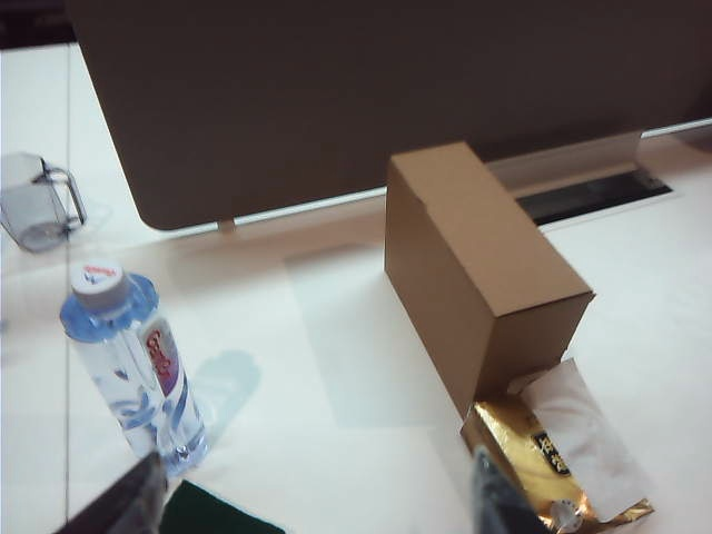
The sideways correction needed to align the end effector with the sponge @ <217, 514> is 11.5 cm left.
The forward offset of the sponge @ <217, 514> from the gripper's fingertips along the tool axis is 20.3 cm.
To line the gripper up with the sponge @ <217, 514> in its own frame, it must move 30.3 cm down.
